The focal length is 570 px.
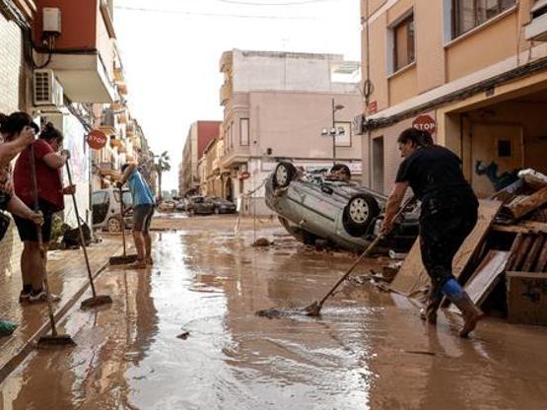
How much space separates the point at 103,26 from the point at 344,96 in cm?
3268

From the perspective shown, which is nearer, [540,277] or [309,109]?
[540,277]

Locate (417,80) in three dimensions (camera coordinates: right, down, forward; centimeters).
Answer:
(351, -305, 1395)

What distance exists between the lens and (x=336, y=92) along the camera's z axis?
4588cm

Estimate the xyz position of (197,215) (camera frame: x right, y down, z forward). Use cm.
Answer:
(-528, 72, 3916)

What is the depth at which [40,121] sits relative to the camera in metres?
10.5

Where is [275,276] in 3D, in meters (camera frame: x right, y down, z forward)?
(0.03, 1.08, 8.54)

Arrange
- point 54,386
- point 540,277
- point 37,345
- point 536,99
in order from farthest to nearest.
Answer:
point 536,99 → point 540,277 → point 37,345 → point 54,386

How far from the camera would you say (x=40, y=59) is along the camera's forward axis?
10.2 meters

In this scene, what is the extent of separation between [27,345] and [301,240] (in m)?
9.85

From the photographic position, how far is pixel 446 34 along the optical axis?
495 inches

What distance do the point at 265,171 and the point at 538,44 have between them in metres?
31.5

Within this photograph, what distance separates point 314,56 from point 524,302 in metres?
45.8

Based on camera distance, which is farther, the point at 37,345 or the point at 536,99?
the point at 536,99

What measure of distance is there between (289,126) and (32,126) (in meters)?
37.5

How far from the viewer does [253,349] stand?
14.1 feet

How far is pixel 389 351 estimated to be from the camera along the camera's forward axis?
426cm

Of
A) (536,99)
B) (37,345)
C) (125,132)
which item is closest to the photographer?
(37,345)

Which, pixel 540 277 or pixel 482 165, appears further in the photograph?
pixel 482 165

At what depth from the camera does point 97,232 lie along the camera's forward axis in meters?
18.7

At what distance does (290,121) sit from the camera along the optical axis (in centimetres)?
4144

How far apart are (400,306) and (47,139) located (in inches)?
165

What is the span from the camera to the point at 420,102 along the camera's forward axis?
13754 millimetres
